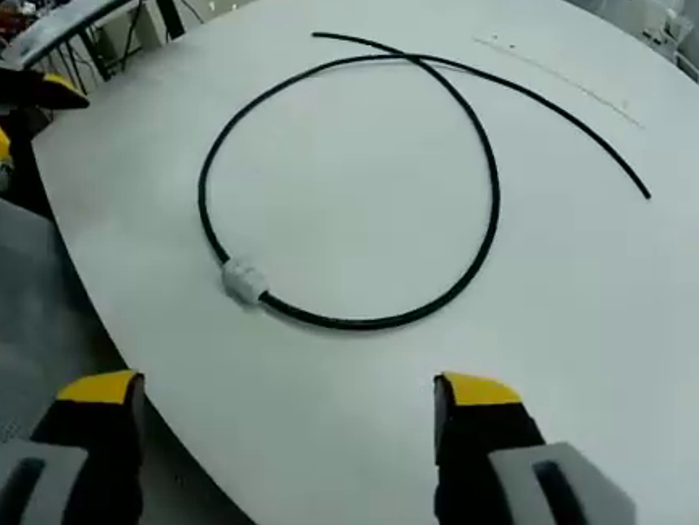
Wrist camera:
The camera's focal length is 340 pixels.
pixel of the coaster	not in view
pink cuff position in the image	no pink cuff visible
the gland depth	20.5 cm
